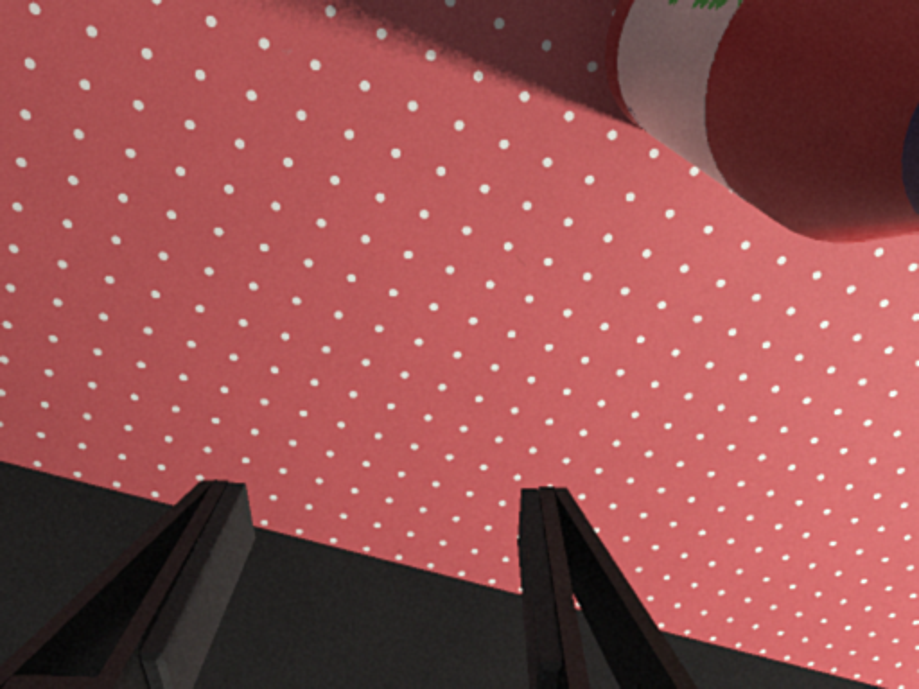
- wrist-cam TCP alignment to the bottle: 5.7 centimeters right; 4.4 centimeters up
- end effector to the bottle axial: 4.0 centimeters
- point (194, 40) distance along gripper axis: 13.1 centimeters
- point (280, 392) distance along gripper axis: 13.7 centimeters
- point (280, 392) L/R of the jaws: left
